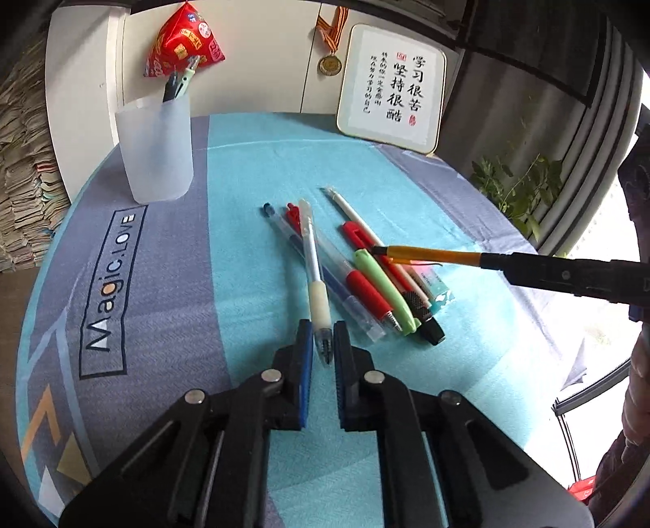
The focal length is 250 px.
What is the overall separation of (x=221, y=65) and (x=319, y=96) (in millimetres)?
295

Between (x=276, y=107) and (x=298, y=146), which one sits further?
(x=276, y=107)

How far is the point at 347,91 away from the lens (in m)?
0.345

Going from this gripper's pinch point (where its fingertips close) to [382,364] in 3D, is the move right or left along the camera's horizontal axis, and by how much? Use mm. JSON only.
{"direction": "right", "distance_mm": 32}

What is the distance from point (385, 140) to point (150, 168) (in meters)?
0.361

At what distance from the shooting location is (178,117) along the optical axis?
153 millimetres

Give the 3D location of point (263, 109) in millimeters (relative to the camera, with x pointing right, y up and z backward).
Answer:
(-177, 433, -582)

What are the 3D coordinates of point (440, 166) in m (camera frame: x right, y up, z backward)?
(0.201, 0.174, -0.382)

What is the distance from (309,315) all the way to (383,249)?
0.066 meters

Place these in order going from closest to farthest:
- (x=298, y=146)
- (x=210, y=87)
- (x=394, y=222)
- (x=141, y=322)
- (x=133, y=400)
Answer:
(x=133, y=400) < (x=141, y=322) < (x=394, y=222) < (x=298, y=146) < (x=210, y=87)

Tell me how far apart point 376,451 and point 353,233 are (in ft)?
0.510

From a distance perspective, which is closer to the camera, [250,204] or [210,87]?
[250,204]

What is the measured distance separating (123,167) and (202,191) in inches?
6.00

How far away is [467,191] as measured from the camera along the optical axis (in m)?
0.336

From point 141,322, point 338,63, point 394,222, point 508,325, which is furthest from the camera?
point 338,63

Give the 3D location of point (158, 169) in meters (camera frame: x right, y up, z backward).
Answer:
(-0.146, 0.083, -0.169)

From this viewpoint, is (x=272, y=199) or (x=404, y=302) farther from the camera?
(x=272, y=199)

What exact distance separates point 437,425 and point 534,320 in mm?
205

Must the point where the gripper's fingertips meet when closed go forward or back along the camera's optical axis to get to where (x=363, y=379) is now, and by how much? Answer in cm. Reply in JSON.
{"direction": "back", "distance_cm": 5.2}

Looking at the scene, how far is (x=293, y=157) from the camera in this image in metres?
0.287

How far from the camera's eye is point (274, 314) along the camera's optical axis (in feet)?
0.467

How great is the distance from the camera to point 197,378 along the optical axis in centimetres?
10.7

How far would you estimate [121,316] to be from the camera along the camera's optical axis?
114 millimetres

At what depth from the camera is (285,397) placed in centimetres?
7.2

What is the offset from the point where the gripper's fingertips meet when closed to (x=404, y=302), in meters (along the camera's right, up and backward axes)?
(0.049, 0.011, -0.021)

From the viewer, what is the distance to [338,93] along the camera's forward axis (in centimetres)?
60.6

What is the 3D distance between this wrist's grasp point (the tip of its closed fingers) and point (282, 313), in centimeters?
2.9
